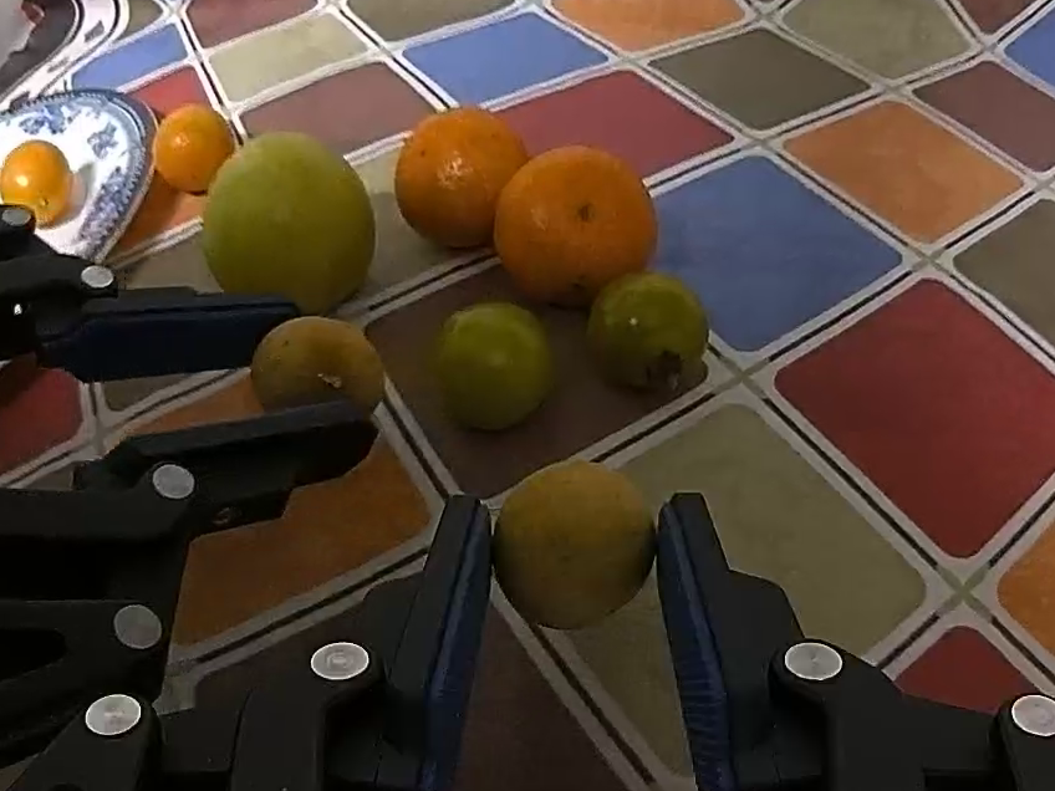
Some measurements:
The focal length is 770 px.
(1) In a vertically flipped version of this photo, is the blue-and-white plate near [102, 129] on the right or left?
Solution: left
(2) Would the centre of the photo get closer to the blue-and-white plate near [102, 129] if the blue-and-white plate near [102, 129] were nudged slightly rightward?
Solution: yes
